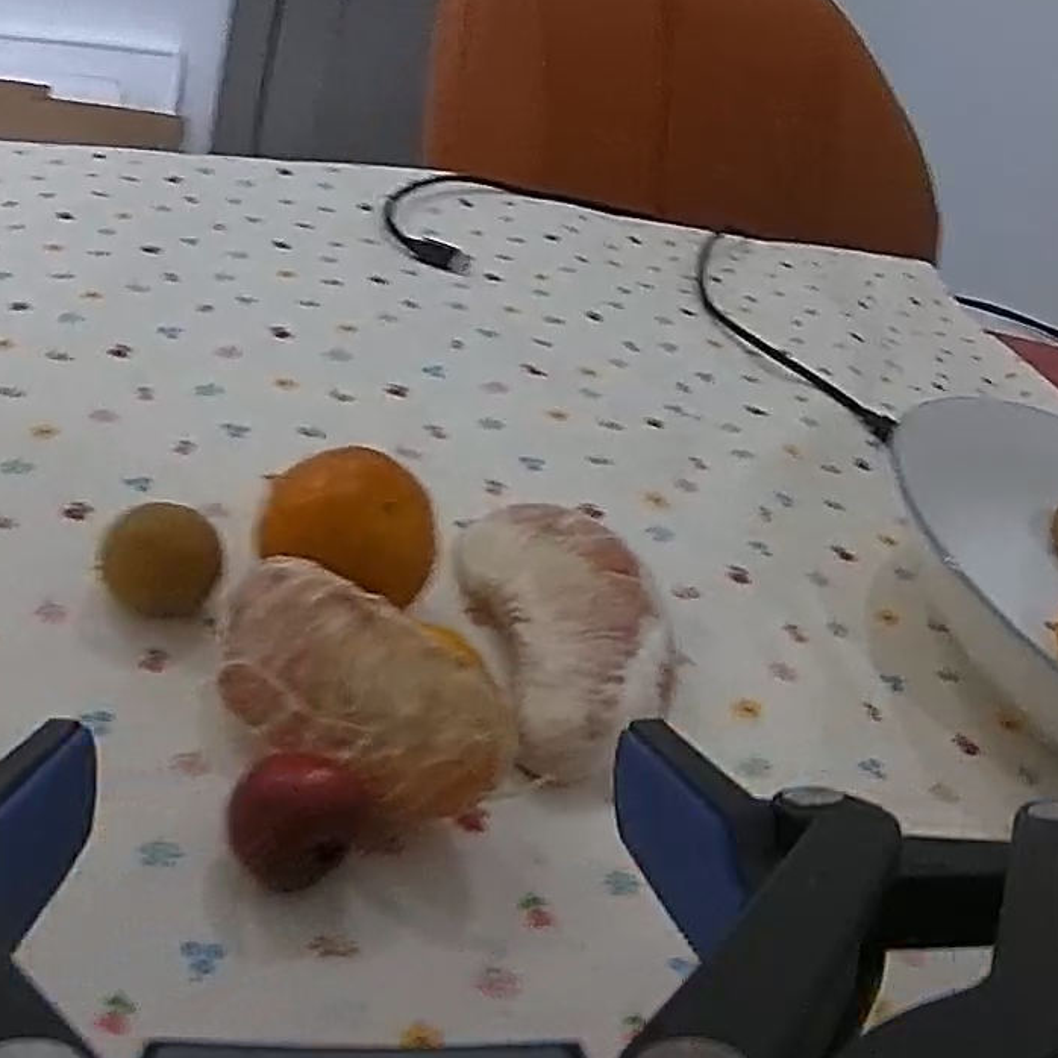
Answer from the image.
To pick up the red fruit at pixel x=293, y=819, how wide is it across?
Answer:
0.027 m.
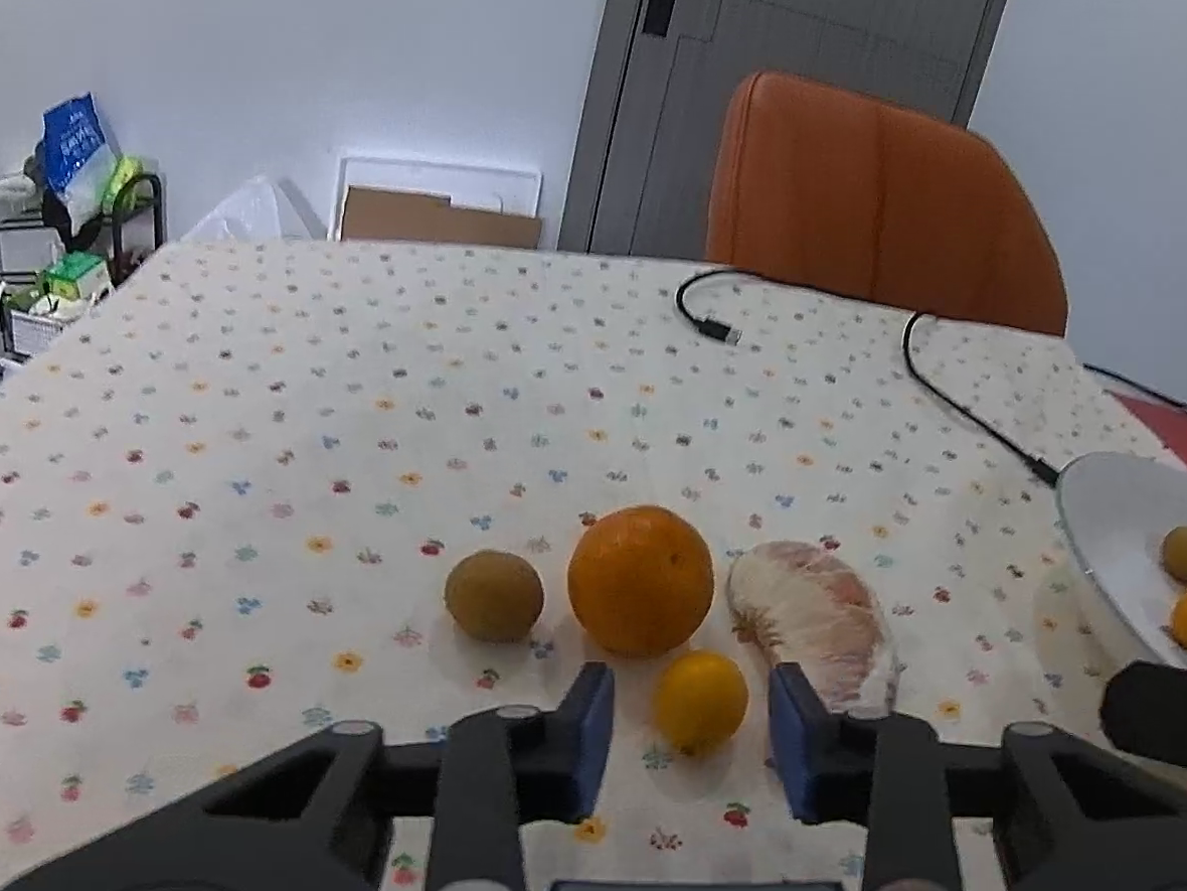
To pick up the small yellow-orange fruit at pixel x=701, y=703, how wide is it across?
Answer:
0.024 m.
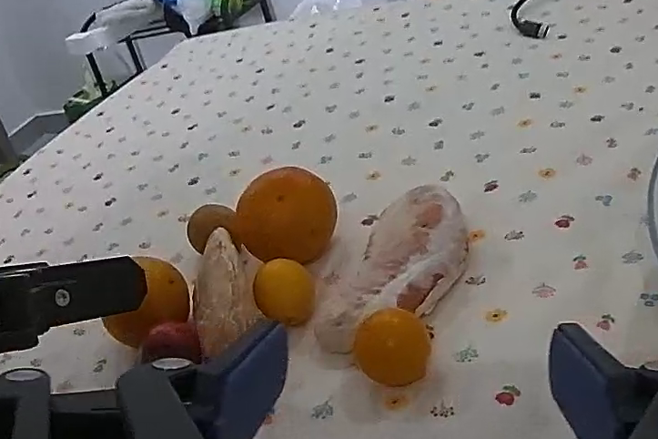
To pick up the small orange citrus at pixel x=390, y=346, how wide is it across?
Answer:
0.026 m.
